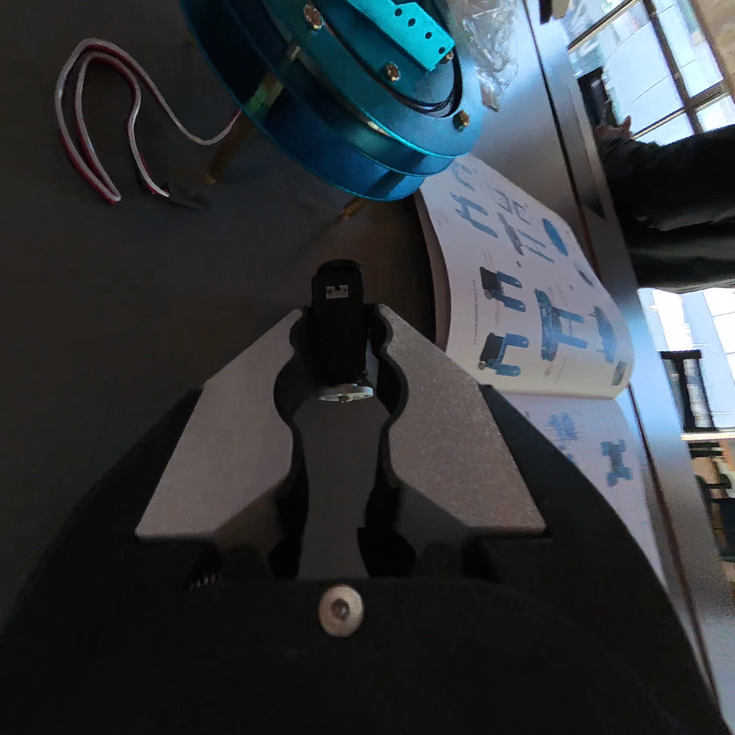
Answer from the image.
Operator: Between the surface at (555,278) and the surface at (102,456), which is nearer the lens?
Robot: surface at (102,456)
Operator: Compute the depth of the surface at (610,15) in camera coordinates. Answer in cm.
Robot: 332.4
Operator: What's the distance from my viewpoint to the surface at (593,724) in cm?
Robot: 4.5
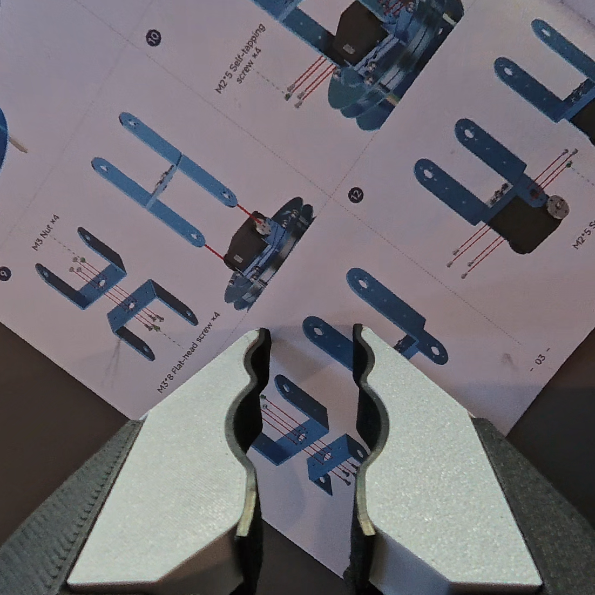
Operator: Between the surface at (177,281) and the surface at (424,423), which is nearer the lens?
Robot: surface at (424,423)
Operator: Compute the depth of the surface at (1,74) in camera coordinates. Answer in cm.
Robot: 17.1
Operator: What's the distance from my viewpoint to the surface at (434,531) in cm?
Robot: 6.4
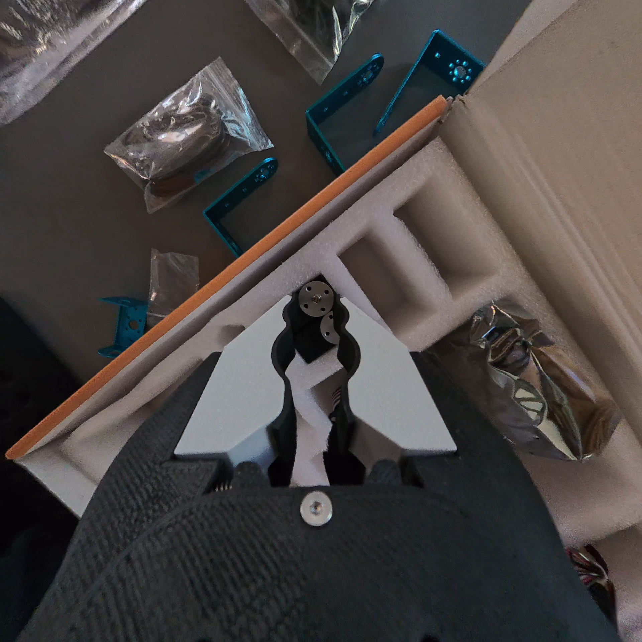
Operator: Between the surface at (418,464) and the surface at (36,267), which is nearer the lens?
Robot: surface at (418,464)
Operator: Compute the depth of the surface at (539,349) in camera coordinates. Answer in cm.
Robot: 13.1
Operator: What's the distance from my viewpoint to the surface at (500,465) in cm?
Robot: 6.1
